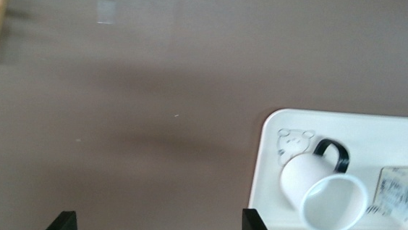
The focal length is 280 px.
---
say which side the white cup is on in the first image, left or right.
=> Right
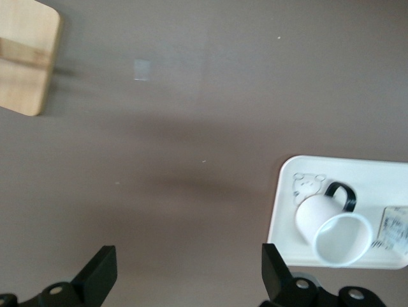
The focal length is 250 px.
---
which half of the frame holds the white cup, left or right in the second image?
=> Right
